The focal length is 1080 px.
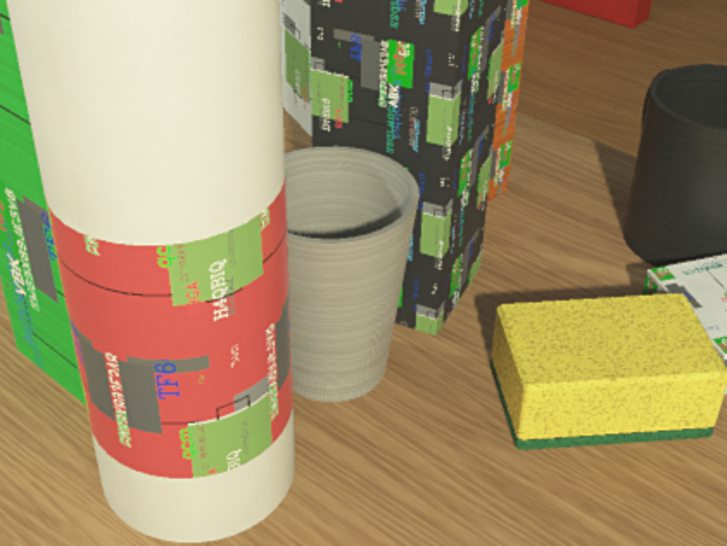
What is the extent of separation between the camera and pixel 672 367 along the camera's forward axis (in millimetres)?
488

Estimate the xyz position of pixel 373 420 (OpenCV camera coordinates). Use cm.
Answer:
(0.5, 7.0, 51.4)

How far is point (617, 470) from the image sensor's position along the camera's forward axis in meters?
0.492

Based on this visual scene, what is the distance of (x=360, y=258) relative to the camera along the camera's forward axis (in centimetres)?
46.0

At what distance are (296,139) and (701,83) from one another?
0.839 ft

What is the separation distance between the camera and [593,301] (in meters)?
0.524

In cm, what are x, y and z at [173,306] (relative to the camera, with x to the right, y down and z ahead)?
(-6.7, 1.2, 37.6)

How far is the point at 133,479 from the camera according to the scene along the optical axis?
1.431 feet

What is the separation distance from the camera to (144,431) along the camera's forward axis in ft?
1.361

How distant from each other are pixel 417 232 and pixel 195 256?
0.184m

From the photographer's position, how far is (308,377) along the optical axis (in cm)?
51.3

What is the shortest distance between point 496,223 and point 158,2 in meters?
0.363

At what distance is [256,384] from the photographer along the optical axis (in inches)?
16.42

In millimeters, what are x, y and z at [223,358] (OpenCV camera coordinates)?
(-52, 32, 398)

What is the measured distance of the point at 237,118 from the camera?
0.346 metres
